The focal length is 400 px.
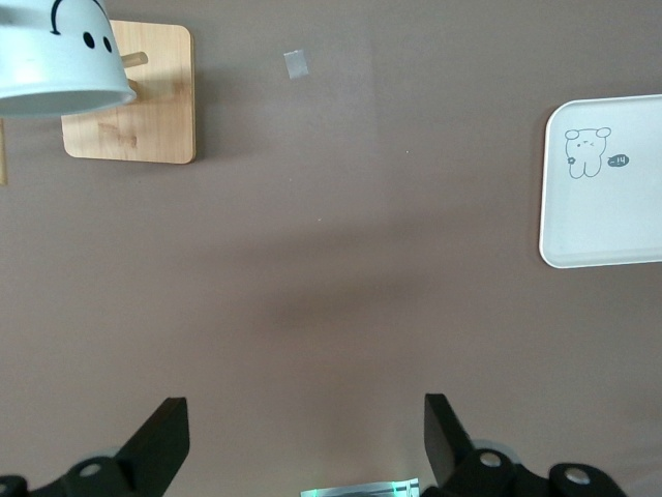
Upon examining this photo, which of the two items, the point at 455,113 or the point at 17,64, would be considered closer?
the point at 17,64

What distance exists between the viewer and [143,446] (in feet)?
0.378

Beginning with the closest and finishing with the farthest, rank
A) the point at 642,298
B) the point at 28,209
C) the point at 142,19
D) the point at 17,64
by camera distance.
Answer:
the point at 17,64, the point at 142,19, the point at 28,209, the point at 642,298

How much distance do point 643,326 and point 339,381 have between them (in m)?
0.458

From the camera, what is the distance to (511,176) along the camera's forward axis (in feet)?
1.737

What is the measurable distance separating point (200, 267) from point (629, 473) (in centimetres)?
75.7

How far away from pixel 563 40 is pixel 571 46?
1.3cm

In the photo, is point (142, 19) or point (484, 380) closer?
point (142, 19)

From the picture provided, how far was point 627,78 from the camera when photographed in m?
0.501

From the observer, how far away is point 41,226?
1.758 ft

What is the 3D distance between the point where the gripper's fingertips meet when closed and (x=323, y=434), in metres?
0.510

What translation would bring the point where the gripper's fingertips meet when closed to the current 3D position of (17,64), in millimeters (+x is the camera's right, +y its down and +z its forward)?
(-166, -167, 57)

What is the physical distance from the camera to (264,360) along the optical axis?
590mm

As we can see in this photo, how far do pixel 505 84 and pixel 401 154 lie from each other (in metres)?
0.154

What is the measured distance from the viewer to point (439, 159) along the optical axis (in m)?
0.523

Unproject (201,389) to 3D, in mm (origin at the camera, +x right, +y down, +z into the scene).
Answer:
(-201, 206, 601)

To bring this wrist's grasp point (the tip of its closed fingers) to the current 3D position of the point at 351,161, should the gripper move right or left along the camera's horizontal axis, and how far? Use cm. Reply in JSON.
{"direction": "right", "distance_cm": 3.2}

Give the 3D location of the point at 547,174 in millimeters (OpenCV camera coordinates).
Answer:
(282, -104, 527)

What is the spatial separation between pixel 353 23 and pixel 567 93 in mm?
284

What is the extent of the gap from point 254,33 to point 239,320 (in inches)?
14.78

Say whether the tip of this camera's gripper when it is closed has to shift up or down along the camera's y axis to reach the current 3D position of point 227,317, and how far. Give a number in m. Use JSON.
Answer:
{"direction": "down", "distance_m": 0.030}

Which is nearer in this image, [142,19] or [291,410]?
[142,19]

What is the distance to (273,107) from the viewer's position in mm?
503

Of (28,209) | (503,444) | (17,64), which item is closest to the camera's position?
(17,64)

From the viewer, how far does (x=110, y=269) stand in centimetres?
55.2

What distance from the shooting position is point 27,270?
551 millimetres

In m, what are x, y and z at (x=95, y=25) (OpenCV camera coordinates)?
(-0.148, -0.141, 0.247)
